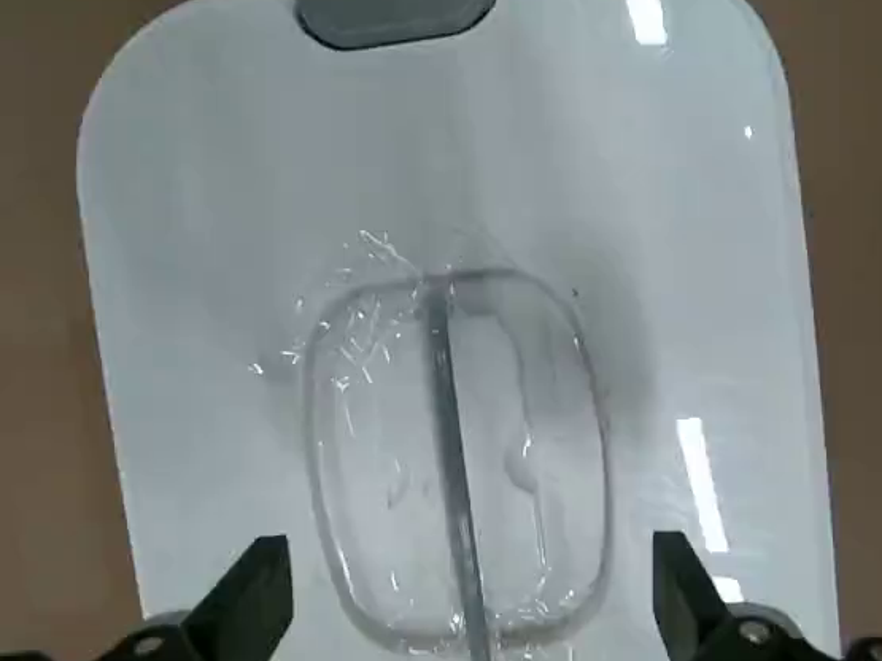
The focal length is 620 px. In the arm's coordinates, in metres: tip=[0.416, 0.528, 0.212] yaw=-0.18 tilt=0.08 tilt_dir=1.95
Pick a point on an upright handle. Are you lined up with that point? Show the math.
Upright handle: at (453, 479)
Spot straight below the gripper: (490, 487)
Offset right in the picture ≈ -0.012 m
Offset up in the picture ≈ 0.003 m
Picture right, in the arm's axes = (cos(yaw), sin(yaw)) = (cos(-0.18), sin(-0.18)) = (0.984, -0.179)
Picture up, in the arm's axes = (-sin(yaw), cos(yaw)) = (0.179, 0.984)
Move = offset right * picture right + offset up * picture up = -0.012 * (0.984, -0.179) + 0.003 * (0.179, 0.984) = (-0.011, 0.005) m
Target = tip + move = (0.416, 0.528) + (-0.011, 0.005) = (0.405, 0.533) m
Length of the move = sqrt((-0.011)^2 + 0.005^2) = 0.012 m
Lined up (within 0.02 m)? 0.012 < 0.02, so yes
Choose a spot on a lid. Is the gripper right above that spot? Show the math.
Lid: at (207, 336)
Spot straight below the gripper: (490, 487)
Offset right in the picture ≈ -0.090 m
Offset up in the picture ≈ 0.049 m
Picture right, in the arm's axes = (cos(yaw), sin(yaw)) = (cos(-0.18), sin(-0.18)) = (0.984, -0.179)
Picture up, in the arm's axes = (-sin(yaw), cos(yaw)) = (0.179, 0.984)
Move = offset right * picture right + offset up * picture up = -0.090 * (0.984, -0.179) + 0.049 * (0.179, 0.984) = (-0.080, 0.064) m
Target = tip + move = (0.416, 0.528) + (-0.080, 0.064) = (0.336, 0.592) m
Length of the move = sqrt((-0.080)^2 + 0.064^2) = 0.102 m
Lined up (within 0.02 m)? 0.102 >= 0.02, so no
